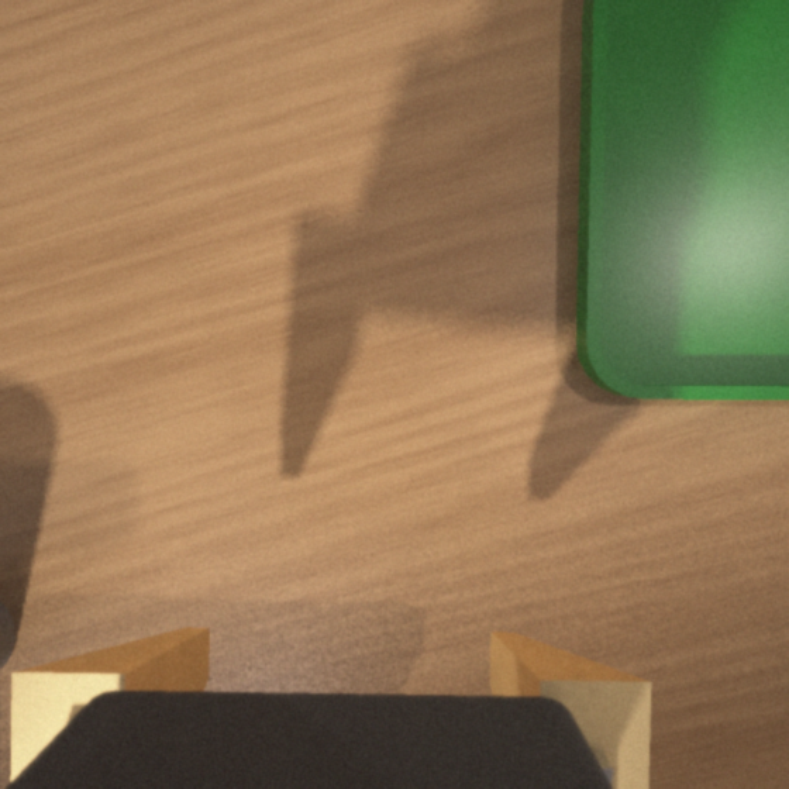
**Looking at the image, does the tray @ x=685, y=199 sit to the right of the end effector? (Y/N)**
Y

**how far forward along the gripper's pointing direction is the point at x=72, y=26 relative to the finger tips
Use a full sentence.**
Measured along the approach axis, the fingertips are short of the point at x=72, y=26 by 3.9 cm.

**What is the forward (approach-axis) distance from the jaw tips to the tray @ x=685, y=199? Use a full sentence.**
Looking down the gripper's axis, the fingertips are behind the tray @ x=685, y=199 by 2.8 cm.

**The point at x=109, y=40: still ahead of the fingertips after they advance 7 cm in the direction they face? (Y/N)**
N

